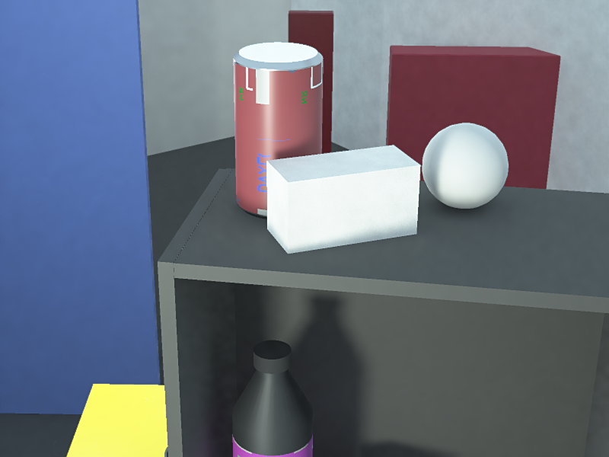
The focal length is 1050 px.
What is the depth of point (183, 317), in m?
0.762
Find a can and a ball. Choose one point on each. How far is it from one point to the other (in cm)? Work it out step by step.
Can: at (274, 113), depth ≈ 75.3 cm
Ball: at (465, 165), depth ≈ 77.4 cm
Gap in the image plane ≈ 14.5 cm
Depth gap = 77.4 - 75.3 = 2.1 cm
Total distance = √(gap in the image plane² + depth gap²) = √(14.5² + 2.1²) = 14.7 cm
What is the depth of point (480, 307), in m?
0.902
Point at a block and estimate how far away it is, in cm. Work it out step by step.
Pixel: (342, 198)
Edges: (267, 208), (419, 189)
Apparent span = √((419 - 267)² + (208 - 189)²) = 153 px
True span ≈ 11.1 cm
Depth = focal length · true span / apparent span = 1050 · 11.1 / 153 = 76.2 cm
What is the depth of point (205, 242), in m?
0.754
